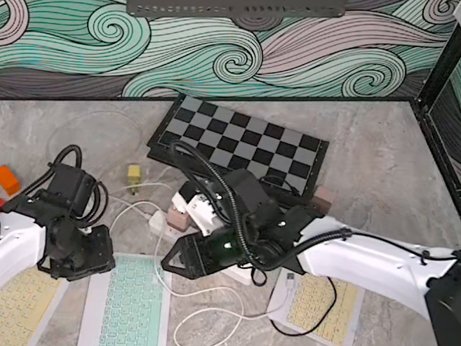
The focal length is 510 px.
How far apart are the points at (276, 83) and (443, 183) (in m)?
0.430
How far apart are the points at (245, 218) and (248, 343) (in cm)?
29.4
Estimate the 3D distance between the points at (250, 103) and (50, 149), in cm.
49.2
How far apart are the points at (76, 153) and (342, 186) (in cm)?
59.0
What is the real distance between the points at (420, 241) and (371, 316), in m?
0.206
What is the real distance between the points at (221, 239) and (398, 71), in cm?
74.9
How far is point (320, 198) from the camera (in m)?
1.030
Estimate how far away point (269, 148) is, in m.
1.101
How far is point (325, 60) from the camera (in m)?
1.212
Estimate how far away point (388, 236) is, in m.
1.001
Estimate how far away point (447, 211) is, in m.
1.047
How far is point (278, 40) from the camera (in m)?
1.164
